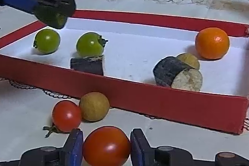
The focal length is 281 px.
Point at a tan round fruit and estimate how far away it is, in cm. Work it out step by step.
Pixel: (94, 106)
Edges: (91, 92), (98, 121)
Span in the image = √((98 - 91)² + (121 - 92)²) = 30 px
Actual span ≈ 2.5 cm
Depth = focal length × actual span / span in the image = 281 × 2.5 / 30 = 23.4 cm
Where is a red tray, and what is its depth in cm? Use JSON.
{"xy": [169, 106], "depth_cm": 22.3}
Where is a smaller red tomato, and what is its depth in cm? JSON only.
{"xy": [66, 116], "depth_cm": 22.8}
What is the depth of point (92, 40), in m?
0.339
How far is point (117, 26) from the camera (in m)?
0.430
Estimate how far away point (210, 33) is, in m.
0.319
